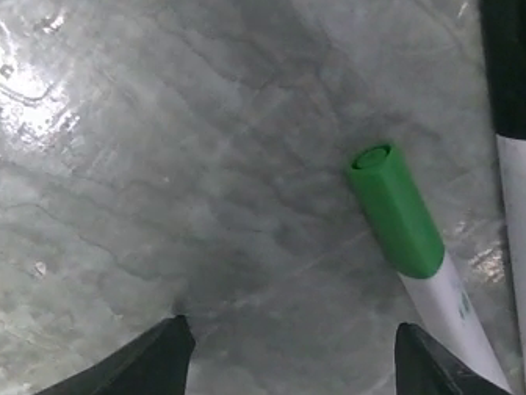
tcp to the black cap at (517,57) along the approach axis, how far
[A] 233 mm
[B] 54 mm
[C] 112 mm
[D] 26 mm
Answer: D
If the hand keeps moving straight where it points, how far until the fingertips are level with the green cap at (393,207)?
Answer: 11 mm
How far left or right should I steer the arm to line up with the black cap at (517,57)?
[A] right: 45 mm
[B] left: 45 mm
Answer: A
